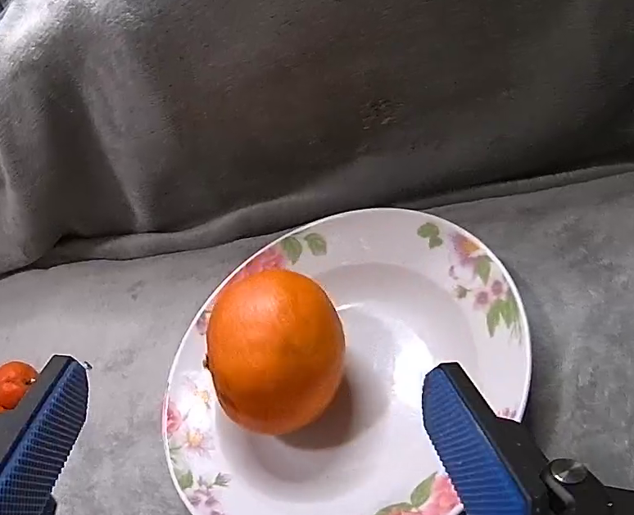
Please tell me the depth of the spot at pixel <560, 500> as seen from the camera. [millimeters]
Around 71 mm.
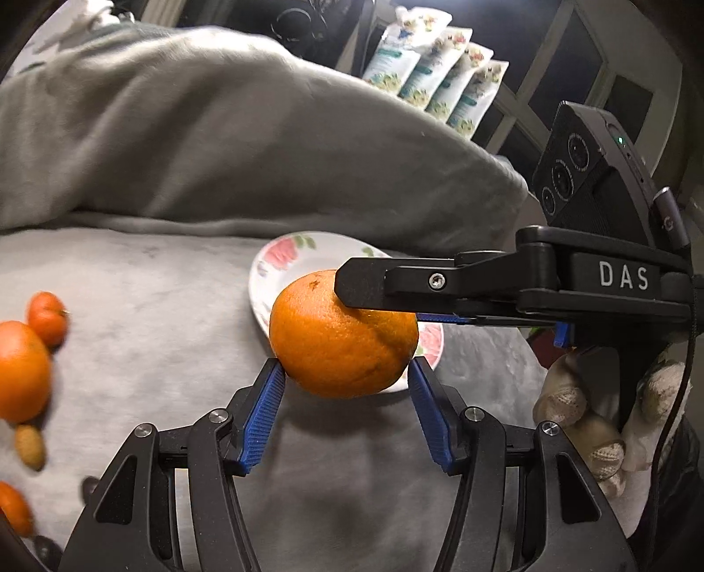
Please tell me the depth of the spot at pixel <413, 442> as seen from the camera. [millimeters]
Around 181 mm.
